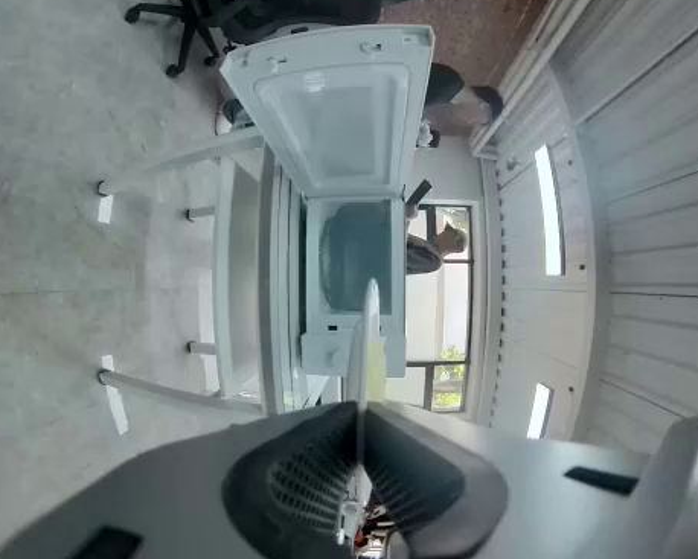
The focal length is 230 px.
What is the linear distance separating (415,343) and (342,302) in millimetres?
2653

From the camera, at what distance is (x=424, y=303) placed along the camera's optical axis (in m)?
2.852

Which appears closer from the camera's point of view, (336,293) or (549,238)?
(336,293)

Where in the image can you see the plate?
[369, 337]

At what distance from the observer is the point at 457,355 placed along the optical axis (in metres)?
2.767

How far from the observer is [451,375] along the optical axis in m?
2.753

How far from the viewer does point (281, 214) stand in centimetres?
41.7

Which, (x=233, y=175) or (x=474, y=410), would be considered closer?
(x=233, y=175)

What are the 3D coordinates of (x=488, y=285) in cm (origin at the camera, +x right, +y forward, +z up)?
(166.1, 247.7, -6.0)

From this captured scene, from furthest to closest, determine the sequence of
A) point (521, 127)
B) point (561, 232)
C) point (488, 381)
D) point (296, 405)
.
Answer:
point (488, 381), point (521, 127), point (561, 232), point (296, 405)

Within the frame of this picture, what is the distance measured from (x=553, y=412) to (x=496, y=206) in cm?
228.4

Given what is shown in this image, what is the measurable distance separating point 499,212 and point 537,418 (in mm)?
2228

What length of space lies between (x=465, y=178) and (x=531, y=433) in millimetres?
2773

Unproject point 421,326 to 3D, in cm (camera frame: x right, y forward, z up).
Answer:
(94.1, 285.7, -61.2)

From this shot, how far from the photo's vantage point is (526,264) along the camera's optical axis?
196.7 centimetres

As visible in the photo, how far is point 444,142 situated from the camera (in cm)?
252.1

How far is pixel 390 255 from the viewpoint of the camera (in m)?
0.473

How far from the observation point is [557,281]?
1.533 metres
